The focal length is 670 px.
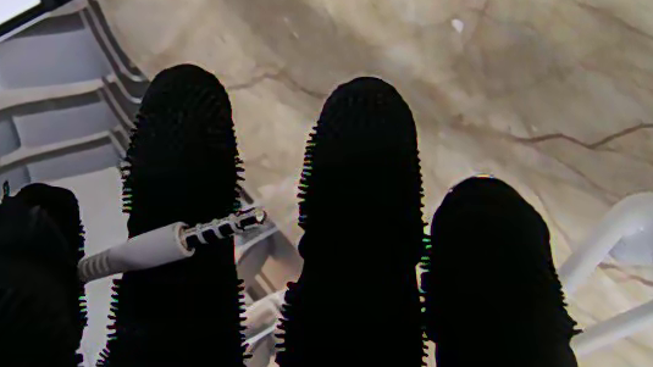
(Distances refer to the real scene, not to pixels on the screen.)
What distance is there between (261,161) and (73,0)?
0.469m

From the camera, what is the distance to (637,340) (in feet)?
0.844

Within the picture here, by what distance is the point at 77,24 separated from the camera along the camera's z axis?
2.847 feet

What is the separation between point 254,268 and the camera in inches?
25.72

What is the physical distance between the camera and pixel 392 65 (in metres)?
0.289

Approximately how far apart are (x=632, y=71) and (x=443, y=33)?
70 millimetres

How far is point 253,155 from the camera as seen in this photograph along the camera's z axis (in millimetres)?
571

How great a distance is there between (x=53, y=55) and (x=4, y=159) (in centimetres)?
15.9

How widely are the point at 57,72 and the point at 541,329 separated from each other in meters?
0.863

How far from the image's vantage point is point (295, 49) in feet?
1.191

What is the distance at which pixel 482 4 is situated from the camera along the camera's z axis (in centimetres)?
22.1

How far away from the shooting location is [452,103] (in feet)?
0.873

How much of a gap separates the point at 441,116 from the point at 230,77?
0.255 metres

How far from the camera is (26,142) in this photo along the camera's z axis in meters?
0.833

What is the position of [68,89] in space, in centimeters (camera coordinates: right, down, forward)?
(-35.2, -12.9, 86.3)

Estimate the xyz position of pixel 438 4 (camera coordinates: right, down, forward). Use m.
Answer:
(0.036, -0.061, 0.238)

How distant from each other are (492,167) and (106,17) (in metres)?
0.685

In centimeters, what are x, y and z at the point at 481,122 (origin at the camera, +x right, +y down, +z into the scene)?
(5.3, -2.2, 25.9)
